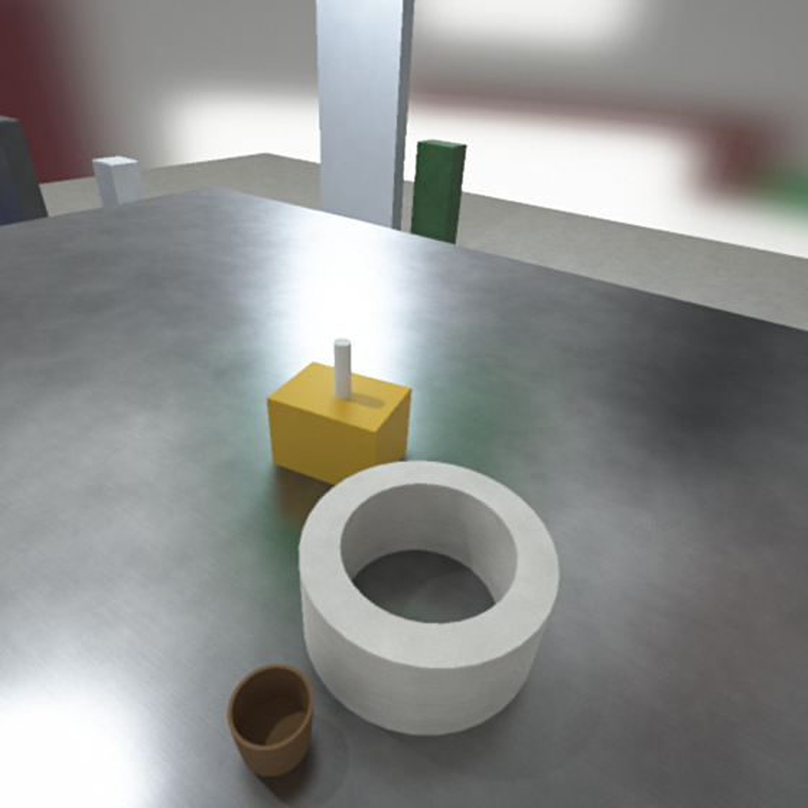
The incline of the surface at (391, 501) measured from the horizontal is 90°.
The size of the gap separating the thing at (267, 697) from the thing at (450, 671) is 0.4 inches.
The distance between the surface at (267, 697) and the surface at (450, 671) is 3.1 inches.
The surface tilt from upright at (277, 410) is 1°.
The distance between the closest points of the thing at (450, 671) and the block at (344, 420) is 1.0 inches.
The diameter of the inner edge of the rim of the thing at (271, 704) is 1.1 inches.
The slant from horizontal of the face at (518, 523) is 0°.
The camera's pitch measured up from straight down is 56°.
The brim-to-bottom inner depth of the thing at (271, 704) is 0.8 inches.
